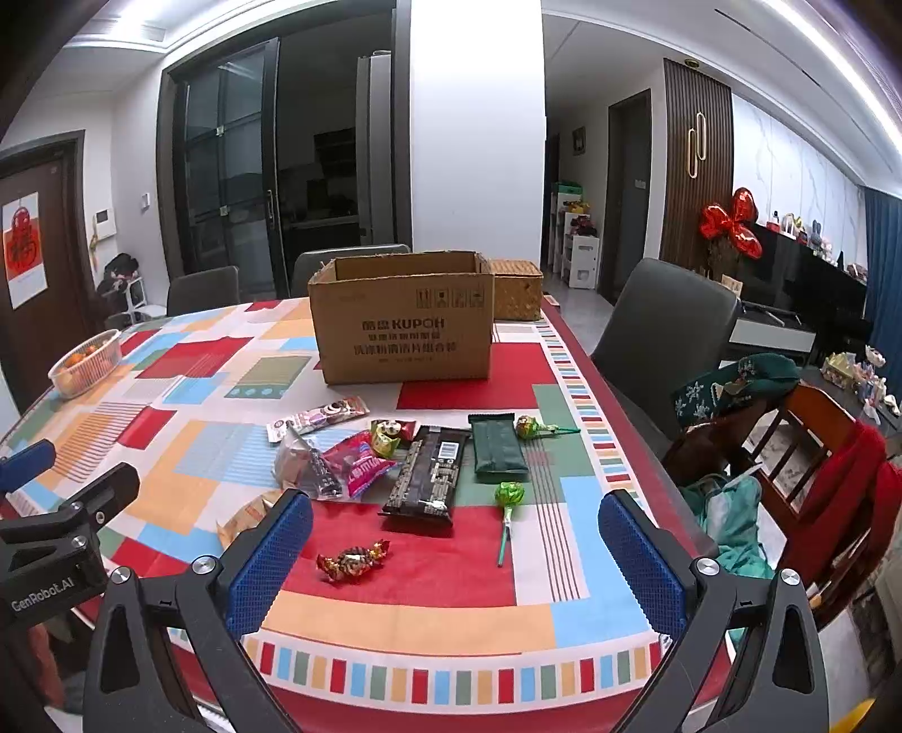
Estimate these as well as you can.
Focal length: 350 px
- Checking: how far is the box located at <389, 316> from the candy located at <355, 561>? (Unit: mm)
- 287 millimetres
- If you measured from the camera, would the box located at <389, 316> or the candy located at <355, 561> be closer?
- The candy
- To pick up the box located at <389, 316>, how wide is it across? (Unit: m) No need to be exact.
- 0.23 metres
